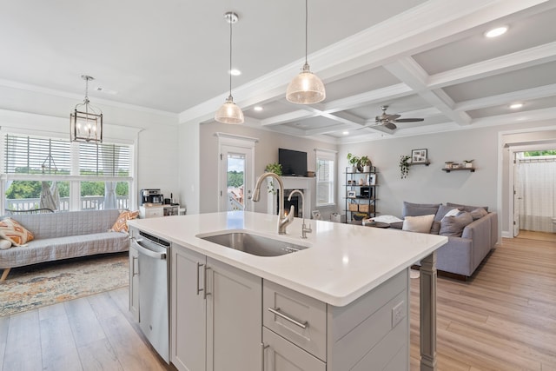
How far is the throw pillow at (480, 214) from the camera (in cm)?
453.9
